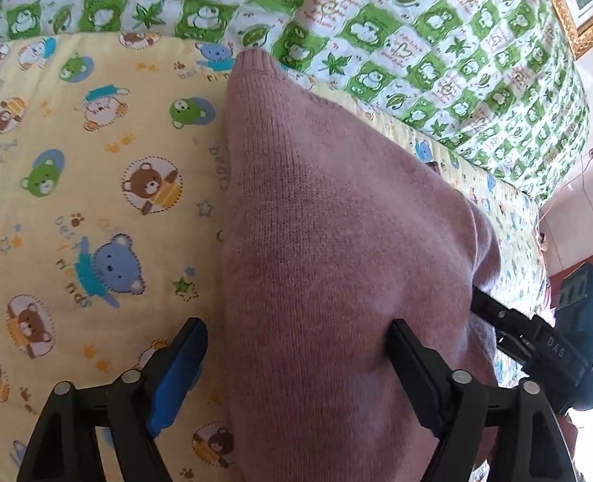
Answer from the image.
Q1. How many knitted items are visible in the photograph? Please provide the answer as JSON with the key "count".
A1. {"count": 1}

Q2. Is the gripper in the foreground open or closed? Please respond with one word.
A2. Open

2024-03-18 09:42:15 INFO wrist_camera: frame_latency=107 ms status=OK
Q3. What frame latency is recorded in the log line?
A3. 107 ms

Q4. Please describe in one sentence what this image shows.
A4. A dusty pink knitted item lies on a yellow sheet printed with cartoon animals, beside a green and white patterned fabric, with black gripper fingers in the foreground and part of another black device at the right.

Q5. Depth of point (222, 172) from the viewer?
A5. 139 mm

